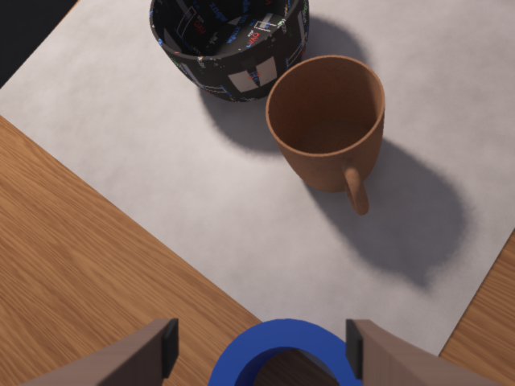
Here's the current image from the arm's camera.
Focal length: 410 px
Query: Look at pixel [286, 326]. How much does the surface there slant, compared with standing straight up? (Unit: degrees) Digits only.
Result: 90
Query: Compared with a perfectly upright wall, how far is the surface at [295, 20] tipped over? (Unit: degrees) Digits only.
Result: 1
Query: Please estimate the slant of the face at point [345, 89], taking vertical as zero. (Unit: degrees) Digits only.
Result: 3
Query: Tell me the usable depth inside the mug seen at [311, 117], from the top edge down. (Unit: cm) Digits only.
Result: 7.9
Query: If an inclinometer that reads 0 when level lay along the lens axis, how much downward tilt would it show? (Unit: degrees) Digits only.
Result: 63
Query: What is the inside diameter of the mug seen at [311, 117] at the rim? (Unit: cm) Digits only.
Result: 8.2
